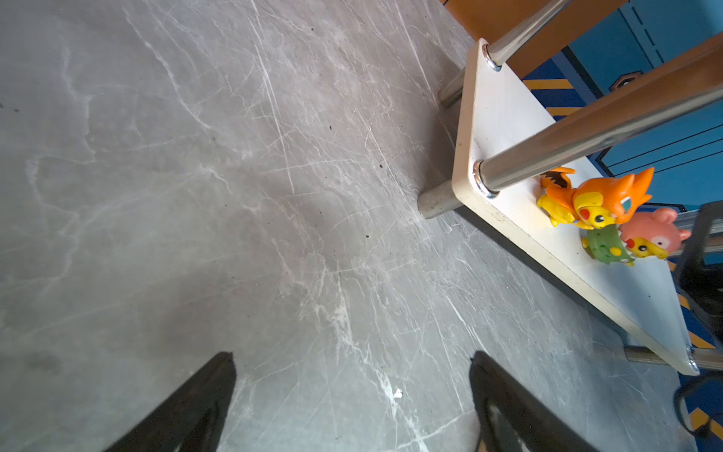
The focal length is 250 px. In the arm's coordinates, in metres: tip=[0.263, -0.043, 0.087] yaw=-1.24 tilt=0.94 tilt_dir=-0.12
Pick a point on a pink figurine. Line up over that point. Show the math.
Pink figurine: pixel (651, 236)
Going straight down, the gripper lands at: (286, 349)
Error right in the image ≈ 0.282 m
Error up in the image ≈ 0.077 m
Image right, in the arm's axes = (cos(yaw), sin(yaw)) = (cos(-1.24), sin(-1.24)) = (0.325, -0.946)
Image up, in the arm's axes = (-sin(yaw), cos(yaw)) = (0.946, 0.325)
Move = error right * image right + error up * image up = 0.282 * (0.325, -0.946) + 0.077 * (0.946, 0.325) = (0.164, -0.242) m
Target = tip + move = (0.263, -0.043) + (0.164, -0.242) = (0.427, -0.285) m
Distance to move = sqrt(0.164^2 + (-0.242)^2) = 0.292 m
Lined up already (within 0.02 m)? 0.292 >= 0.02, so no
